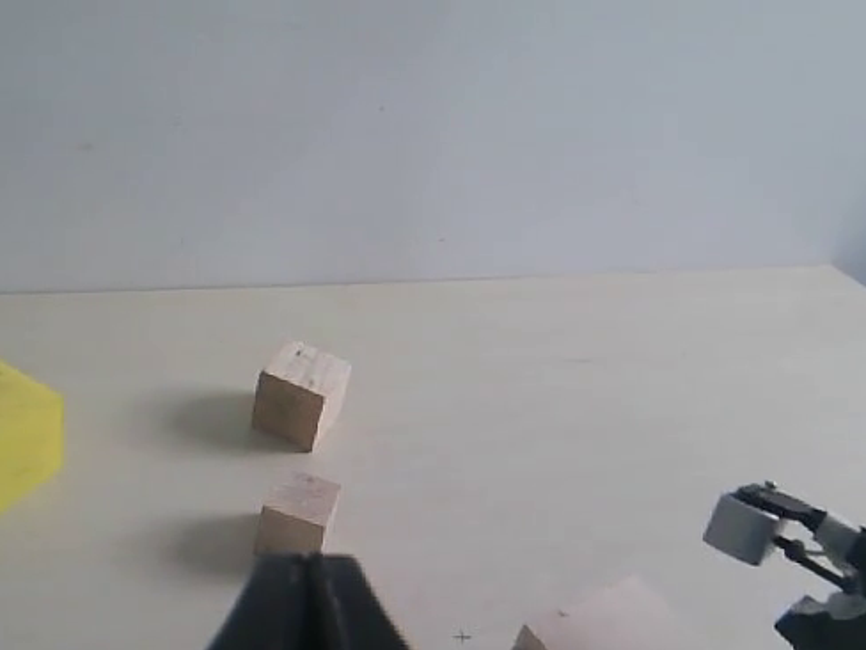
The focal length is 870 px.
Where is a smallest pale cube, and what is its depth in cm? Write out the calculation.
Location: (299, 510)
Edges: (263, 509), (327, 525)
Size in the image = √((327 − 263)² + (525 − 509)²) = 66 px
Real size ≈ 3.7 cm
Distance from the camera = focal length × real size ÷ size in the image = 870 × 3.7 ÷ 66 = 48.8 cm
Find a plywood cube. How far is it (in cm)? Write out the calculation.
Location: (299, 398)
Edges: (281, 435), (318, 351)
Size in the image = √((318 − 281)² + (435 − 351)²) = 92 px
Real size ≈ 6.4 cm
Distance from the camera = focal length × real size ÷ size in the image = 870 × 6.4 ÷ 92 = 60.5 cm
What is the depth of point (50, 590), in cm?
46.9
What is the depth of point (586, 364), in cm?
75.2
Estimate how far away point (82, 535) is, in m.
0.503
